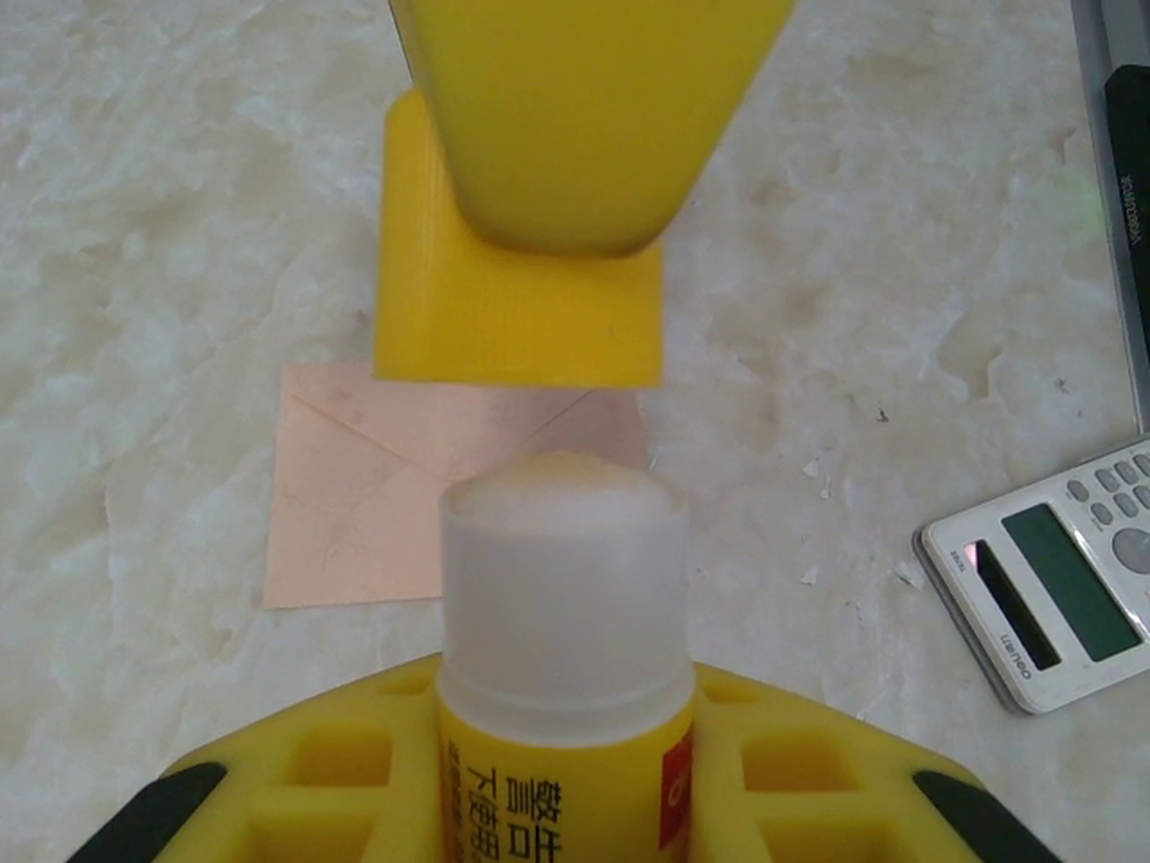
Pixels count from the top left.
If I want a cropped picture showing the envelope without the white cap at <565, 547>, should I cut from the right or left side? right
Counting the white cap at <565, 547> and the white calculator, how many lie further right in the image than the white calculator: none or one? none
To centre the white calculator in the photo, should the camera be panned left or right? right
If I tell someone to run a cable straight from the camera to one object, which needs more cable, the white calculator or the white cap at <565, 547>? the white calculator
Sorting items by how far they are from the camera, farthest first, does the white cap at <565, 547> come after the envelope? yes
